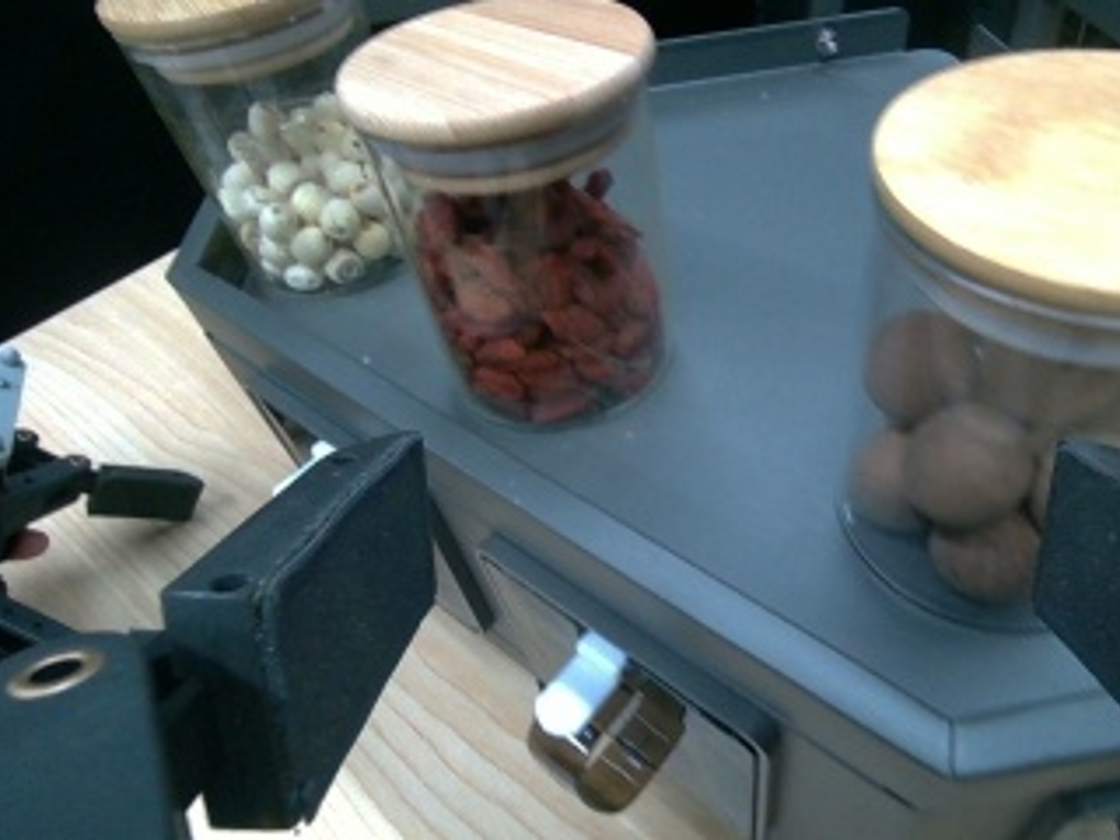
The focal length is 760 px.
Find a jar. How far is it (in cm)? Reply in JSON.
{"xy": [491, 92], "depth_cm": 15.3}
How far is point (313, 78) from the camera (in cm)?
22.1
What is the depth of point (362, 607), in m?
0.079
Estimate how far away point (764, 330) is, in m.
0.227
